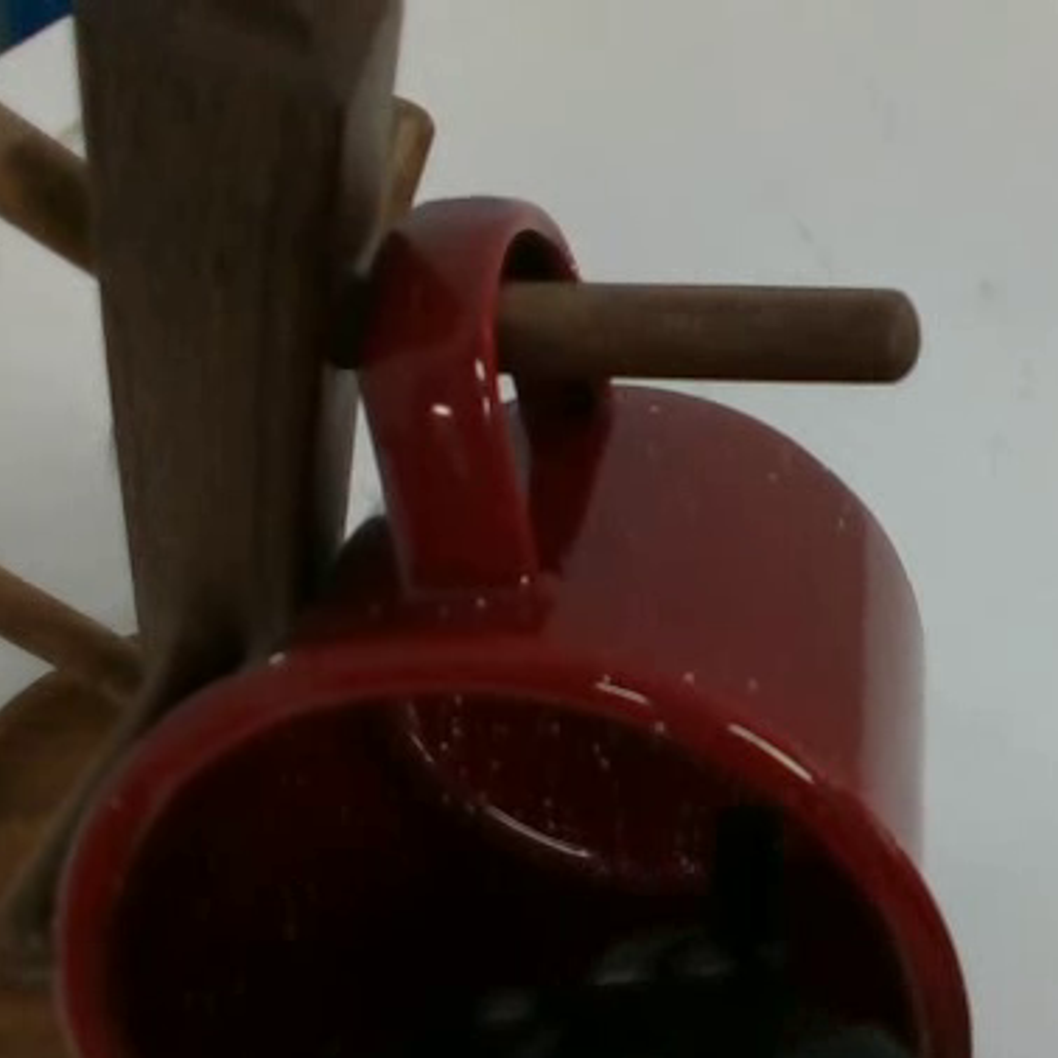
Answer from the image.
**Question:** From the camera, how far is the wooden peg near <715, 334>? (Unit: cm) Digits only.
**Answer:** 16.9

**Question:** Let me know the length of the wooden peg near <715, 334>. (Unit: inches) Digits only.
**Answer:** 1.7

